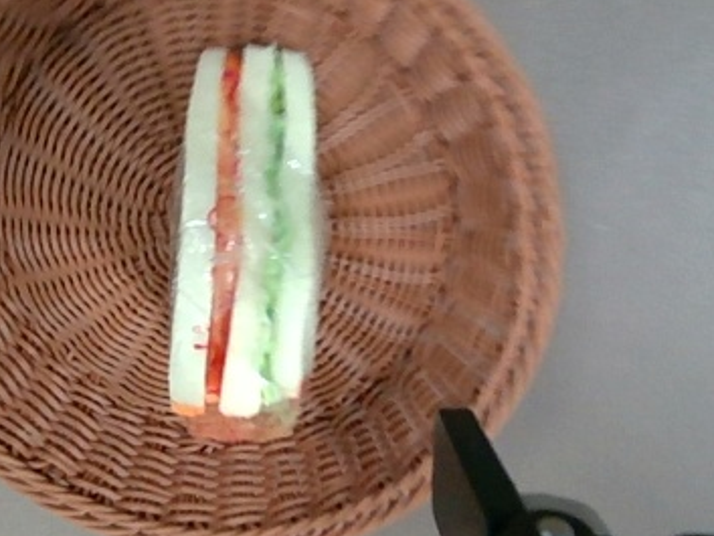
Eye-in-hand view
Query: Is the sandwich at pixel (245, 243) at a distance of at most 12 in from the gripper's fingertips, in a straight line? True or false?
Result: true
Query: To sit in the horizontal centre of the image, should the basket at pixel (17, 134) move right or left?
Result: right
Query: Image-space vertical direction needed to move the basket at pixel (17, 134) onto the sandwich at pixel (245, 243): up or down?
Result: down
